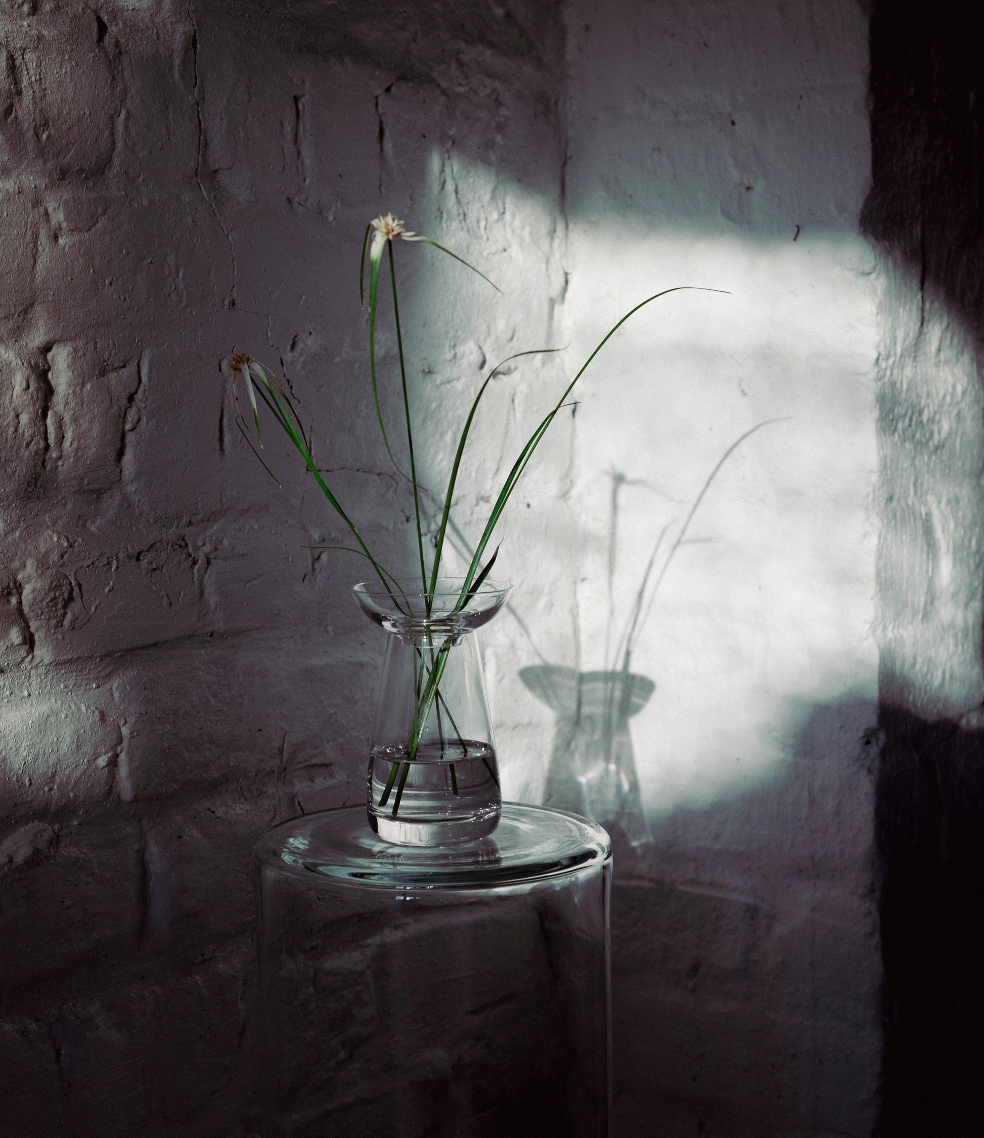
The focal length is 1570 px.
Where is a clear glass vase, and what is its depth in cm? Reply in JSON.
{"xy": [433, 713], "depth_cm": 71.3}
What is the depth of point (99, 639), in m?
0.752
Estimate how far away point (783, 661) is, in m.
0.843
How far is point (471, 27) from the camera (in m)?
0.861
